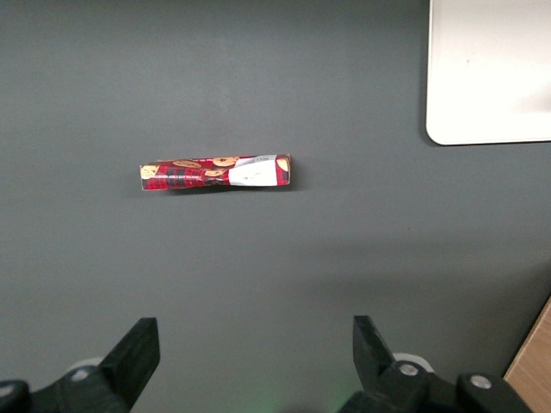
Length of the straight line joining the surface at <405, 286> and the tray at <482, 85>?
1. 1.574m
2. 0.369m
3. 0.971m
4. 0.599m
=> 2.
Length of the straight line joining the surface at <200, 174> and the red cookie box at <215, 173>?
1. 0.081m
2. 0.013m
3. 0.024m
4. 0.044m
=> 3.
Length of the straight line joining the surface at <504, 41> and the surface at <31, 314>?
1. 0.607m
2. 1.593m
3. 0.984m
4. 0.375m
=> 3.
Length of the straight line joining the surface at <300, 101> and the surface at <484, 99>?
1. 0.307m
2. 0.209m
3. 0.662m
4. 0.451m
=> 1.
